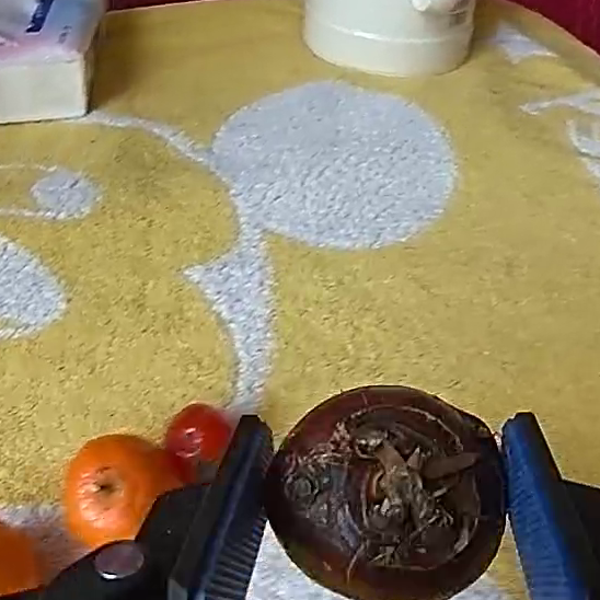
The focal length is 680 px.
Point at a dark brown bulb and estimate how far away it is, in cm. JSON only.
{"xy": [389, 507], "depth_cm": 10.2}
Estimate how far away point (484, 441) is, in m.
0.11
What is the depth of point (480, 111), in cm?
41.2
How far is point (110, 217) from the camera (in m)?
0.30
